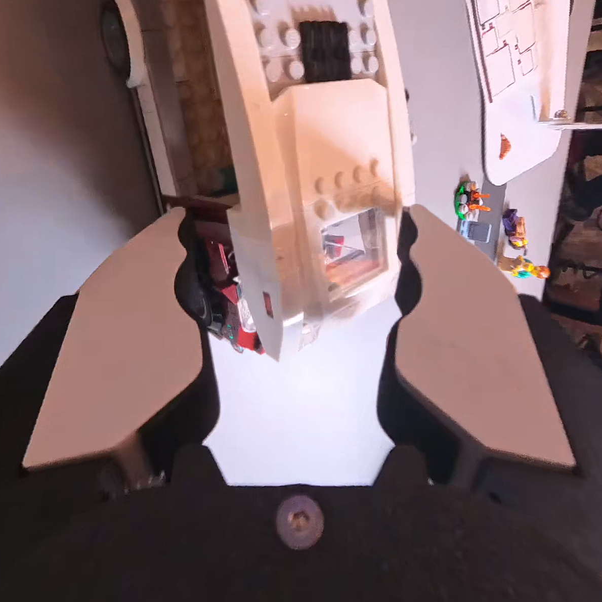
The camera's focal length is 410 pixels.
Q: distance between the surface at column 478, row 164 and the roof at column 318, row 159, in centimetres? 27.4cm
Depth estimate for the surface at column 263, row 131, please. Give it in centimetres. 9.8cm
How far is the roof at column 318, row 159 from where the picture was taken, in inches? 4.4in
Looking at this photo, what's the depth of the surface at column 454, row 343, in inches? 3.2in
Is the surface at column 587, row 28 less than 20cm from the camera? no
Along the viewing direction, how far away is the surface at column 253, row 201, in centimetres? 10.7cm
